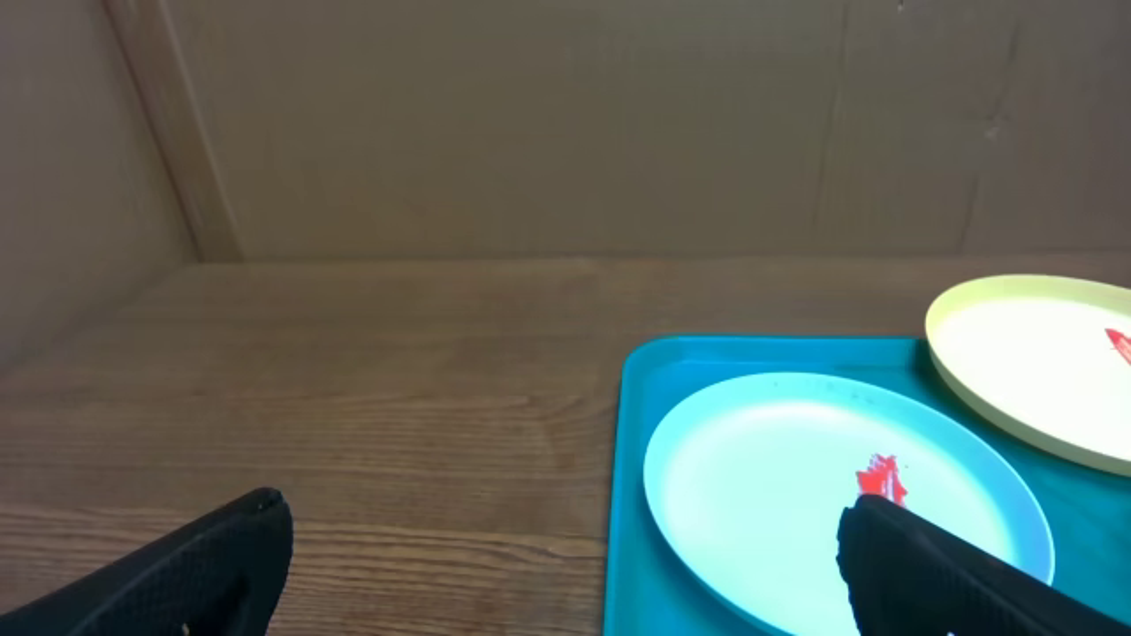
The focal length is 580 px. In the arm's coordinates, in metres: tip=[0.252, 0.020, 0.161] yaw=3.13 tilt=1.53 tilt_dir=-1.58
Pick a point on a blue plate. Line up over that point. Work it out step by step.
Blue plate: pixel (796, 486)
Going straight down, the gripper lands: below the image
Gap right in the image ≈ 0.118 m
Gap up in the image ≈ 0.164 m
Image right, in the arm's axes = (cos(yaw), sin(yaw)) = (cos(3.13), sin(3.13)) = (-1.000, 0.012)
Image up, in the arm's axes = (-sin(yaw), cos(yaw)) = (-0.012, -1.000)
Move = gap right × image right + gap up × image up = 0.118 × (-1.000, 0.012) + 0.164 × (-0.012, -1.000) = (-0.120, -0.163) m
Goal = tip + move = (0.252, 0.020) + (-0.120, -0.163) = (0.132, -0.143) m
Distance to move = √((-0.120)² + (-0.163)²) = 0.202 m
Lined up before moving (within 0.02 m)? 0.202 ≥ 0.02, so no
